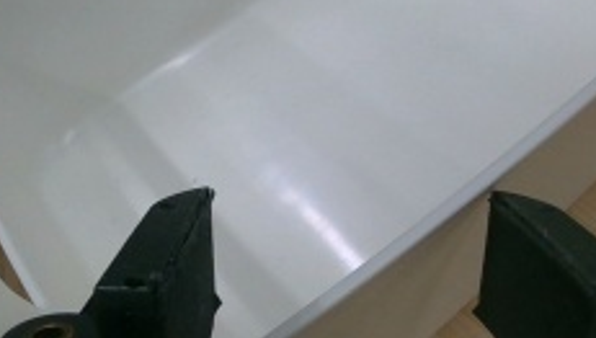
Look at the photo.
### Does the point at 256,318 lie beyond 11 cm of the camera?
Yes.

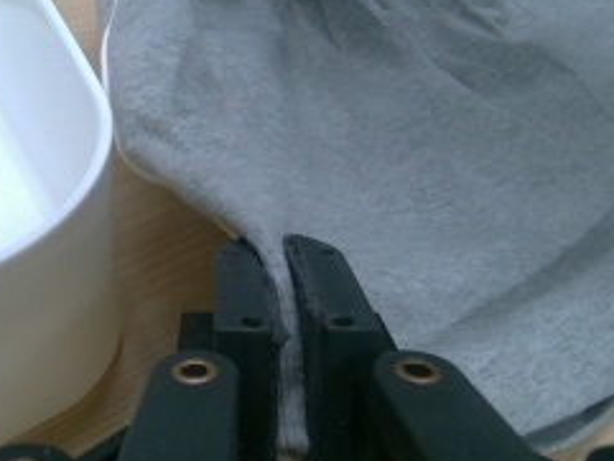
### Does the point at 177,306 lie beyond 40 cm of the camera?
No.

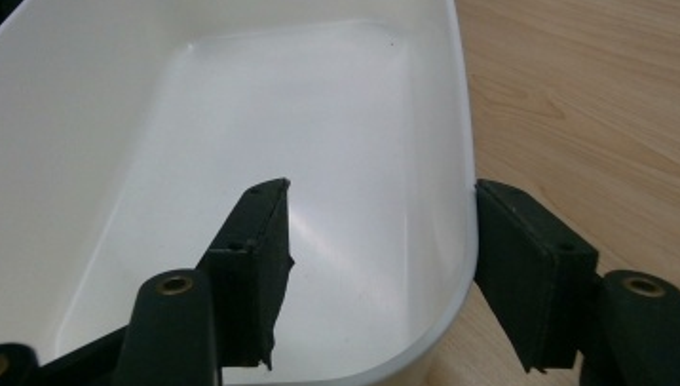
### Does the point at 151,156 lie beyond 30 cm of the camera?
No.

